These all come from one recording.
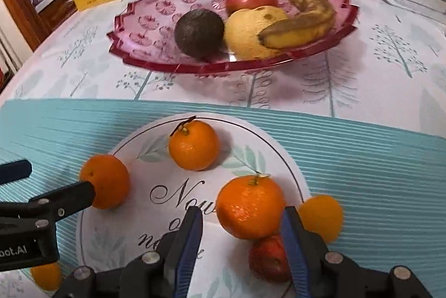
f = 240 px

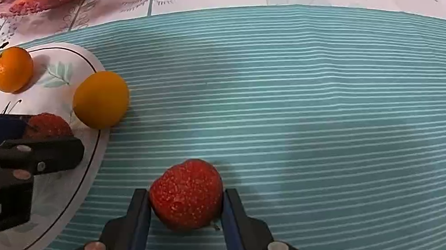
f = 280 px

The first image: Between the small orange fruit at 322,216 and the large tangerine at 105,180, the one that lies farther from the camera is the large tangerine.
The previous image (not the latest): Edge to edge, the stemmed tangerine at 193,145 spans 3.9 cm.
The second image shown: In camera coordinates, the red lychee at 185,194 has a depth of 10.9 cm.
